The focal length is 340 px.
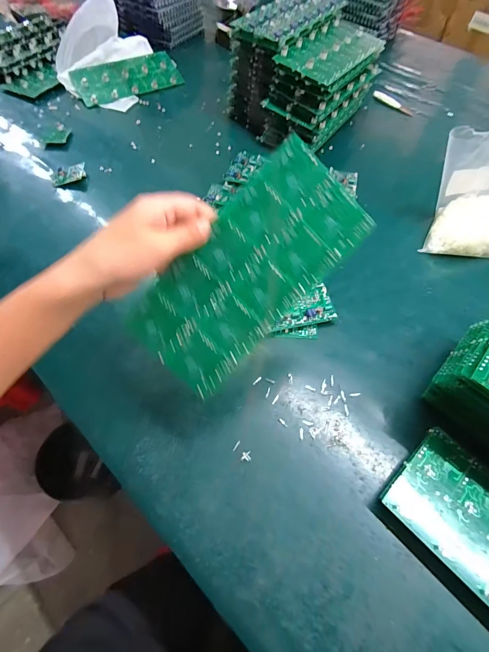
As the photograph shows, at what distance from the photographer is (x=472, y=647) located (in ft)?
0.968

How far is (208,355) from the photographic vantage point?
320 millimetres

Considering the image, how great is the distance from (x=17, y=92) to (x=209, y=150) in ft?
1.531

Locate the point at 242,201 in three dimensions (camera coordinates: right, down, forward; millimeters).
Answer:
(-2, -109, 297)

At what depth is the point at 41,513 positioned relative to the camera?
0.960 metres

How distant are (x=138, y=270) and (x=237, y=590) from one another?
0.294m

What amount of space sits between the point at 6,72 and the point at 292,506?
1048 mm

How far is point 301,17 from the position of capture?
60.3 cm

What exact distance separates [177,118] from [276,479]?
2.382 feet

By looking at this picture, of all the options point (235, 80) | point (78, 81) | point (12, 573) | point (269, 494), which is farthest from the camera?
point (12, 573)

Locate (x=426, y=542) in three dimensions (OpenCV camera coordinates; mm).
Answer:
(172, 204, 321)

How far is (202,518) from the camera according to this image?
1.104 ft

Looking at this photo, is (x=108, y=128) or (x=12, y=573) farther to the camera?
(x=12, y=573)

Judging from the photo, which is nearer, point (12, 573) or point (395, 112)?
point (395, 112)

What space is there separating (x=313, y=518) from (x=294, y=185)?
1.055ft

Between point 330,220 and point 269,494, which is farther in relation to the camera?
point 269,494

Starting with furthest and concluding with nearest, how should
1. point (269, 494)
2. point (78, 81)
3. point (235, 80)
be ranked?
1. point (78, 81)
2. point (235, 80)
3. point (269, 494)

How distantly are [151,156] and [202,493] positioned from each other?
0.594 m

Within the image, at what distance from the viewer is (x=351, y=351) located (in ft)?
1.443

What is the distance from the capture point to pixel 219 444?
374mm

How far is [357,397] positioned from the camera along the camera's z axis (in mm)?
408

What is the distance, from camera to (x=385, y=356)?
437 millimetres

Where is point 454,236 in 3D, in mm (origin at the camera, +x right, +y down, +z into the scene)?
(324, -139, 526)
